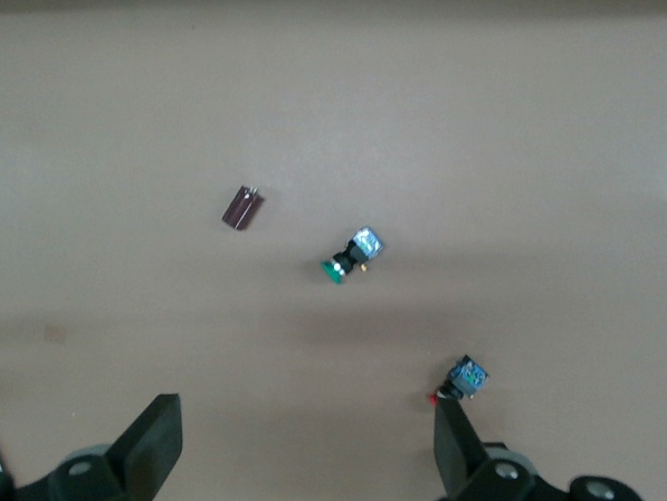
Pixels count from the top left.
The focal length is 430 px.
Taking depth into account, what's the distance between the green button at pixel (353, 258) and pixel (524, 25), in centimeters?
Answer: Straight line: 35.9 cm.
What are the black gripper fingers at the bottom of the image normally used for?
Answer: They are normally used for grasping and holding objects.
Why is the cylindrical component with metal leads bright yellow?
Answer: The cylindrical component is not bright yellow; it is dark brown or maroon.
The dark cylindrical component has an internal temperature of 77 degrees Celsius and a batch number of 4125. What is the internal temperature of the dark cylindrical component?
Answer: 77 degrees Celsius
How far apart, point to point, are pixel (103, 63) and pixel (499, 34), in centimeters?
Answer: Looks like 50.2 cm.
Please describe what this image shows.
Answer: The image shows a dark cylindrical component with metal leads and two small parts with blue bodies, one with a green end and one with a red end, on a plain greyish-beige surface, with two black gripper fingers at the bottom edge.
